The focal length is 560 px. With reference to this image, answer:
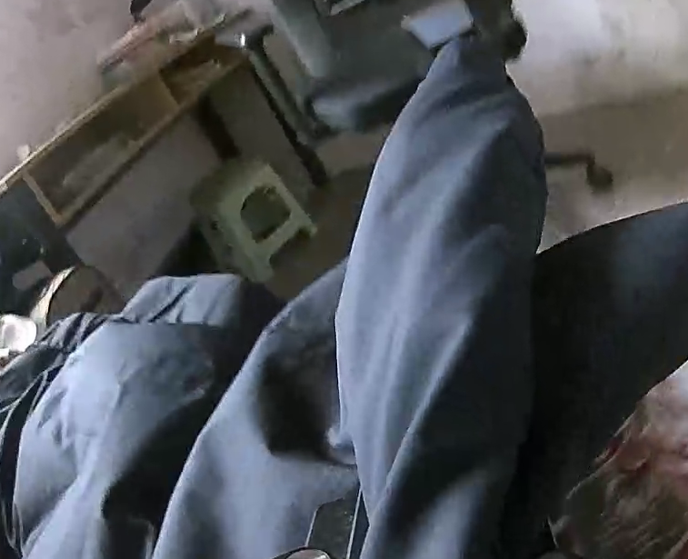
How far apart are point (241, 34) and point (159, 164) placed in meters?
0.990

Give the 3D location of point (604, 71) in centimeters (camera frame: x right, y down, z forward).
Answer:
(80.7, -68.1, 155.7)

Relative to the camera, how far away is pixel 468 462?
0.255 ft

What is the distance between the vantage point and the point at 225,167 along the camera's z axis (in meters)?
1.858

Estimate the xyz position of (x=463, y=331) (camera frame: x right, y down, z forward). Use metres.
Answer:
(0.018, 0.008, 0.085)

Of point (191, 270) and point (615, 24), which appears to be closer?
point (615, 24)

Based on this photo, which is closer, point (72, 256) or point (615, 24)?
point (72, 256)

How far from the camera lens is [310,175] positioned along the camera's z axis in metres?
2.084

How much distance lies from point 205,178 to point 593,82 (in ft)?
4.332

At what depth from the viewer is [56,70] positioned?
147.9 cm

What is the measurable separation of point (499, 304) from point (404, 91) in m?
0.922

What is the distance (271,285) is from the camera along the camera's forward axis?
5.428ft

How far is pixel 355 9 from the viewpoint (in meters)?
0.868

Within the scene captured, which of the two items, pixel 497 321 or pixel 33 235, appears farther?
pixel 33 235

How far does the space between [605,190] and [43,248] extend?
1288mm

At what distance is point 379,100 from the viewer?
0.958 meters

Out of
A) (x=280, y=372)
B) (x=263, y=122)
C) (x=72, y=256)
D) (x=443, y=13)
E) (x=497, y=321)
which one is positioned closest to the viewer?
(x=497, y=321)

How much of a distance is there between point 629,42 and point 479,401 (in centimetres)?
179.6

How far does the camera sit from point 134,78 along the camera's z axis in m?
1.273

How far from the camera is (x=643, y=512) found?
233 mm

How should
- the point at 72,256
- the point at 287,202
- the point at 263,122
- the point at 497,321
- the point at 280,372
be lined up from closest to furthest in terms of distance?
the point at 497,321 < the point at 280,372 < the point at 72,256 < the point at 287,202 < the point at 263,122

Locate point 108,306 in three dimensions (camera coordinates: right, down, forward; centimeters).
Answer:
(-44.8, 4.6, 99.3)

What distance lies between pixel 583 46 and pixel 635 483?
5.397 ft
